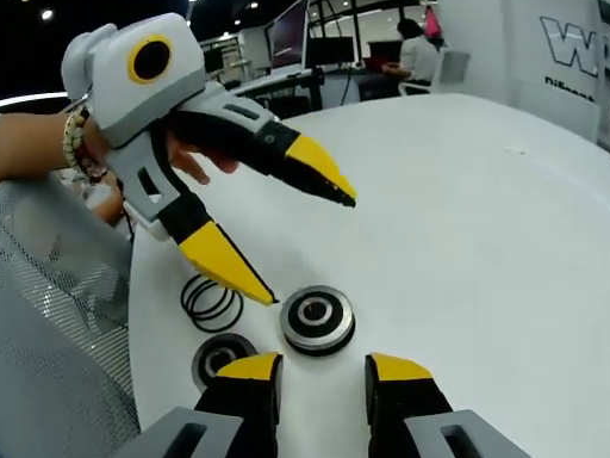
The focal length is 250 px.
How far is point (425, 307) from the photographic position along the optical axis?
0.145 meters

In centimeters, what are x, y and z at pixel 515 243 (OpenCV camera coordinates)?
(18.6, 1.3, 16.6)

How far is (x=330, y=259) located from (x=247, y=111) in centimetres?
12.4

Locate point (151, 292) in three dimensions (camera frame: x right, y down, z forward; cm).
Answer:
(-14.0, 5.7, 19.4)

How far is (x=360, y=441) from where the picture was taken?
89mm

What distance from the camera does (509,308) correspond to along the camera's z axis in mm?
125

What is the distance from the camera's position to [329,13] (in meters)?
3.334

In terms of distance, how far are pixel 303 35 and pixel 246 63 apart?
3918mm

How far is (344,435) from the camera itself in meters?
0.094

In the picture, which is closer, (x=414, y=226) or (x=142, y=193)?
(x=142, y=193)

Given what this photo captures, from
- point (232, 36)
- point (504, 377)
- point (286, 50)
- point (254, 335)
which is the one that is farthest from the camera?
point (232, 36)

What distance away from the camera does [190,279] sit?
0.201 meters

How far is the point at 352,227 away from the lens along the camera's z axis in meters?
0.222

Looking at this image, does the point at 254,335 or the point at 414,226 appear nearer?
the point at 254,335

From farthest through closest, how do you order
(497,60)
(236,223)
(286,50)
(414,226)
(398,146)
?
(497,60)
(286,50)
(398,146)
(236,223)
(414,226)

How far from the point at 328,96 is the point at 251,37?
13.598ft

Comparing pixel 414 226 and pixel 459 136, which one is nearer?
pixel 414 226

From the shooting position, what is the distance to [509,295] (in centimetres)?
13.2

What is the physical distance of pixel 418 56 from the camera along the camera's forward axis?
4.843 feet

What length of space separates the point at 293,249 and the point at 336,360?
0.103 meters

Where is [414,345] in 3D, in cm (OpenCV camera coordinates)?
(6.3, 6.9, 12.7)

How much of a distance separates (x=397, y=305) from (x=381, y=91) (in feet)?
6.890

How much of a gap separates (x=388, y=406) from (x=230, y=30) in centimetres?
618.1
